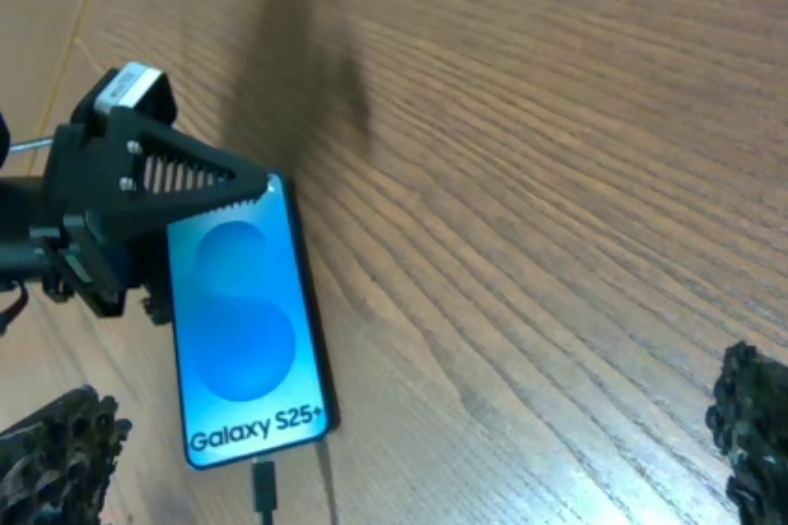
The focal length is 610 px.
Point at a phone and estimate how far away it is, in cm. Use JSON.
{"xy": [253, 363], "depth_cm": 31.5}
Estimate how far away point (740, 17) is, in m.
0.210
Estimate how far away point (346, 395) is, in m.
0.309
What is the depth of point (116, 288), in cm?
30.3
